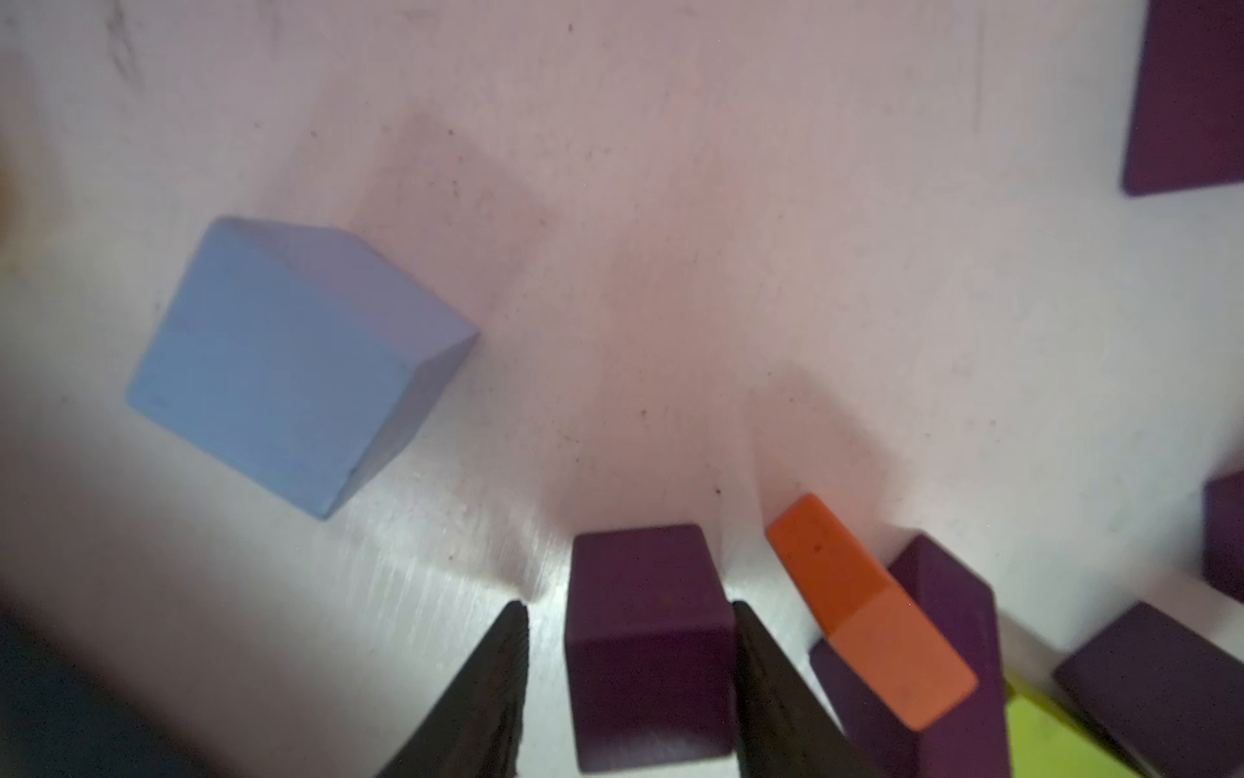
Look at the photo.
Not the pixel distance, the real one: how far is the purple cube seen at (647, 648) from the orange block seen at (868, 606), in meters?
Close to 0.038 m.

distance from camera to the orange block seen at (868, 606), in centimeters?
7.4 cm.

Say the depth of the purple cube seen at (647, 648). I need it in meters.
Maybe 0.075 m.

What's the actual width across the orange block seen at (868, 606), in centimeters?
About 1.5 cm.

